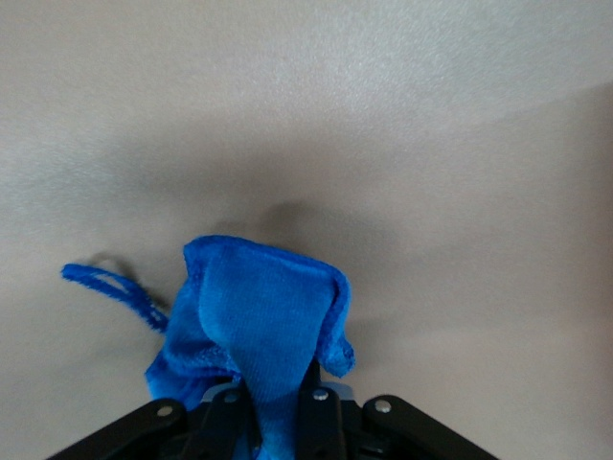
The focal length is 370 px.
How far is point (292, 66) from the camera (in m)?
0.142
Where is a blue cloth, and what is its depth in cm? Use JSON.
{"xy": [259, 310], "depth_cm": 13.0}
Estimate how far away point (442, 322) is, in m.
0.175
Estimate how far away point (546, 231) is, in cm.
16.2
